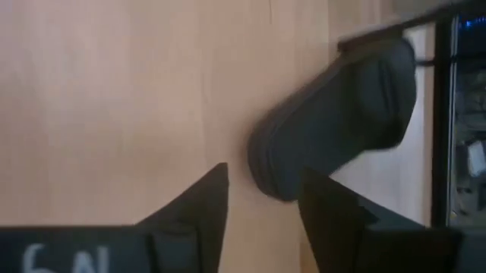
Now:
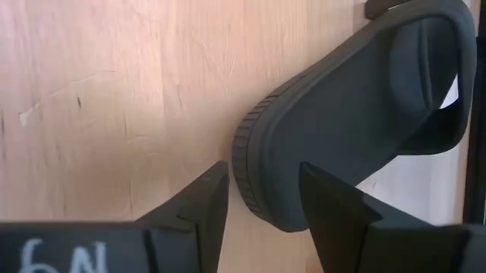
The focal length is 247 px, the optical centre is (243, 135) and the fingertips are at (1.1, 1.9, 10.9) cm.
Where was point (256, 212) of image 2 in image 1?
[260, 188]
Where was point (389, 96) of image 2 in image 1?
[357, 108]
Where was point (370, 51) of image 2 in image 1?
[340, 78]
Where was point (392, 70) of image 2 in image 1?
[358, 91]
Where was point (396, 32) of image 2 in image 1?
[358, 66]
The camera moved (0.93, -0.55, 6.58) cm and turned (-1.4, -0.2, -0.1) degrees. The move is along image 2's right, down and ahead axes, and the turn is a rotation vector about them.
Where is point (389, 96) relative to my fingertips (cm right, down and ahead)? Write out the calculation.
Match in image 1: (357, 108)
Lens distortion: small
Without the rotation = (357, 108) rotated by (1.4, 0.2, 0.1) degrees = (358, 102)
Shift in x = 358 − 389 = -31 px
Pixels from centre = 358 − 243 = 115 px
Depth = (focal length × move right − pixels from centre × move ahead) / shift = (247 × 0.93 − 115 × 6.58) / (-31) = (229.71 − 756.7) / (-31) = -526.99 / (-31) = 17.0 cm
Right of the camera ≈ 10.2 cm
Down from the camera ≈ -2.7 cm
Offset = (right, down, depth) − fingertips = (10.2, -2.7, 17.0) − (1.1, 1.9, 10.9) = (9.1, -4.6, 6.1) cm
Would closing now pinch that exact spot? no
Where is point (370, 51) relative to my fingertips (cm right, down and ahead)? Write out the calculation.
Match in image 1: (340, 78)
Lens distortion: small
Without the rotation = (340, 78) rotated by (1.4, 0.2, 0.1) degrees = (342, 72)
Shift in x = 342 − 370 = -28 px
Pixels from centre = 342 − 243 = 99 px
Depth = (focal length × move right − pixels from centre × move ahead) / shift = (247 × 0.93 − 99 × 6.58) / (-28) = (229.71 − 651.42) / (-28) = -421.71 / (-28) = 15.1 cm
Right of the camera ≈ 8.0 cm
Down from the camera ≈ -5.2 cm
Offset = (right, down, depth) − fingertips = (8.0, -5.2, 15.1) − (1.1, 1.9, 10.9) = (6.9, -7.1, 4.2) cm
Would closing now pinch that exact spot? no
